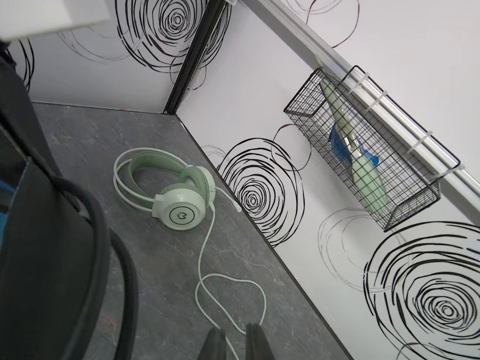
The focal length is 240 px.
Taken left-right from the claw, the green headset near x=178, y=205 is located 106 millimeters left.
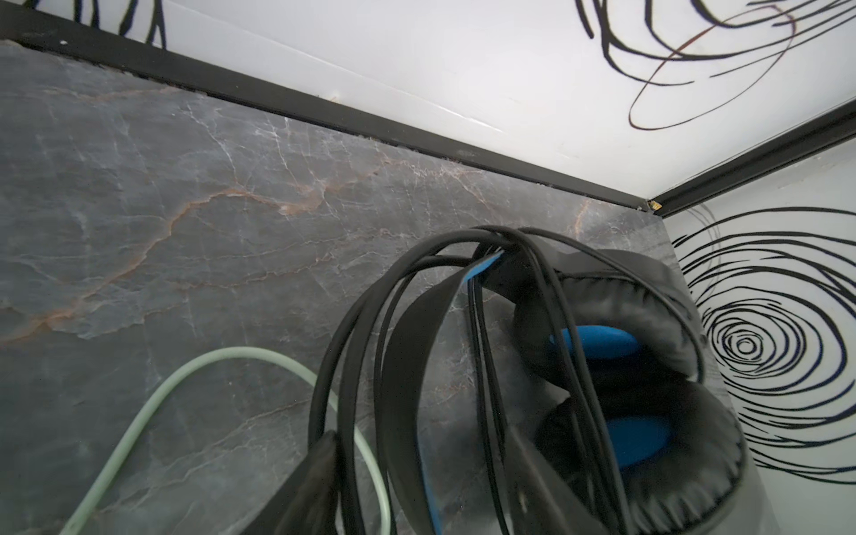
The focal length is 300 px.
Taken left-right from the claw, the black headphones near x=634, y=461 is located 94 millimeters right.
